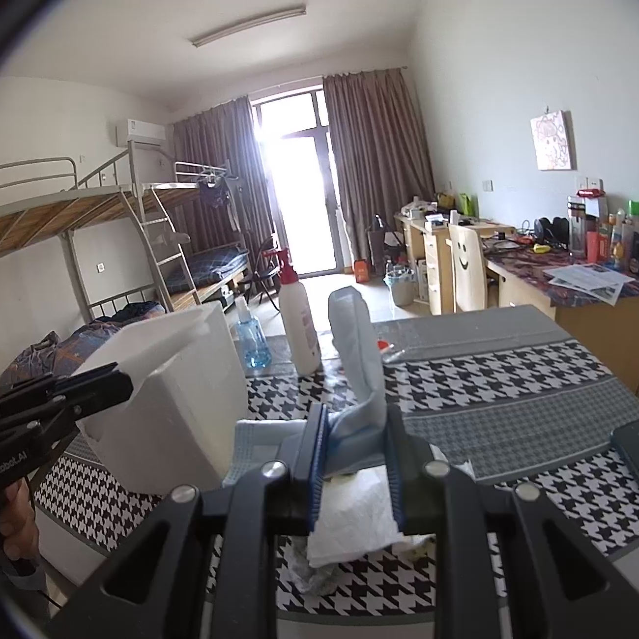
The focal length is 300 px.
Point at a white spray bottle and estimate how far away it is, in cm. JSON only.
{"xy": [294, 307], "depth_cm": 43.7}
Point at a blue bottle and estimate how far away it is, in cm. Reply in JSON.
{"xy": [256, 356], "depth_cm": 52.5}
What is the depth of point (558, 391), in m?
0.34
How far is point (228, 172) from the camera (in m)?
3.29
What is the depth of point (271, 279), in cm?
345.4
